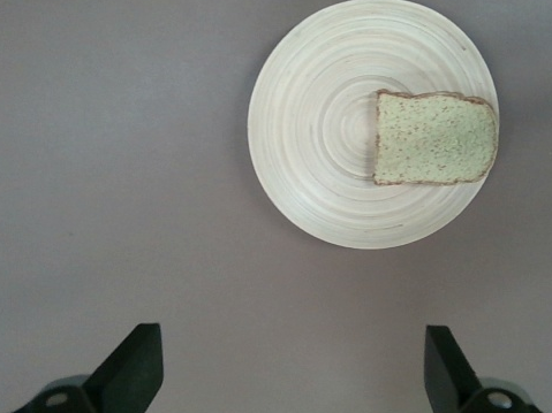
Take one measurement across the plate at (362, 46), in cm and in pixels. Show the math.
Actual size ≈ 30.2 cm
Edge pixels: (341, 245), (401, 1)
Size in the image = sqrt((401 - 341)^2 + (245 - 1)^2) = 251 px
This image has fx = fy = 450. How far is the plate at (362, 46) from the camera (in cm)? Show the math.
Depth = focal length * actual size / size in the image = 450 * 30.2 / 251 = 54.1 cm
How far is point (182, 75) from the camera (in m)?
0.552
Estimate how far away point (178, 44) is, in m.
0.543
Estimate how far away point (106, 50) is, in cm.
54.1
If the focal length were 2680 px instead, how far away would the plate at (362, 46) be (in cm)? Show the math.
Depth = focal length * actual size / size in the image = 2680 * 30.2 / 251 = 322.5 cm
